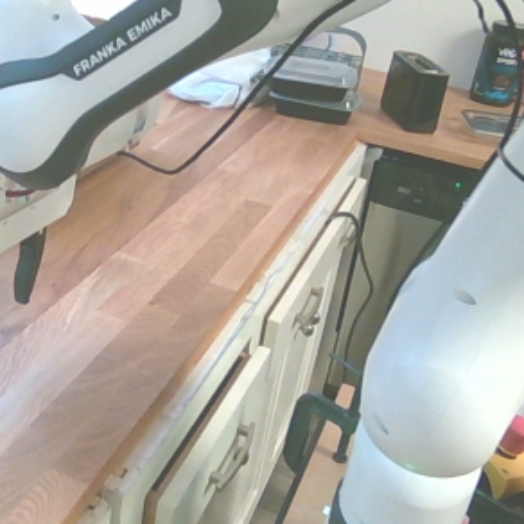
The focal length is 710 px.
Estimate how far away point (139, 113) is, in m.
0.607
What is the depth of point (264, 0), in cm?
46.3
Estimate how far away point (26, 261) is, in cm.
78.3
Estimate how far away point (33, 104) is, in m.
0.514
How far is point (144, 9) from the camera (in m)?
0.479
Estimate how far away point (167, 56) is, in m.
0.483
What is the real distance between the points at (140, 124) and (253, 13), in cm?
18.3
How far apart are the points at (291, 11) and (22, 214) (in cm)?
36.3
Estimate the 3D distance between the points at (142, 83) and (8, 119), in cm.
10.6
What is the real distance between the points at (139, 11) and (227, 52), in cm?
6.6
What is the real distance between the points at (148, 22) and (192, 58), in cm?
3.9
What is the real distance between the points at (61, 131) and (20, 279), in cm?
32.4
